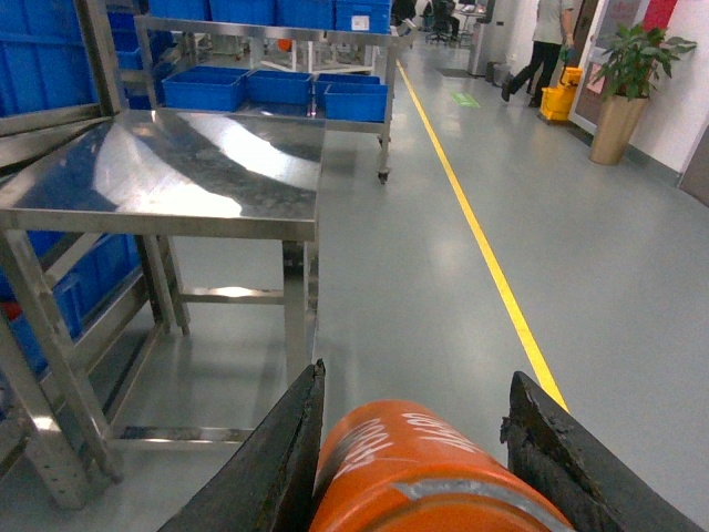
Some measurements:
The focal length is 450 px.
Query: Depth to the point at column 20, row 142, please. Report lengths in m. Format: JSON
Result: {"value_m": 0.838}
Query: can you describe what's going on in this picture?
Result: a gripper with black fingers is holding an orange object with pale lettering in an indoor work area with a grey floor. there's a shiny metal table on the left with blue bins around it, and a yellow line runs along the floor. in the background someone is walking near a yellow cart or bucket, and a potted plant stands by the wall.
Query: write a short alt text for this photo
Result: black gripper fingers holding an orange object in a work area with a metal table and blue bins.
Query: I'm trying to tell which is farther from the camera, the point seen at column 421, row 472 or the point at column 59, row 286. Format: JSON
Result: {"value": "point at column 59, row 286"}
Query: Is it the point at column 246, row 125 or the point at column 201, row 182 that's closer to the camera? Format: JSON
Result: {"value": "point at column 201, row 182"}
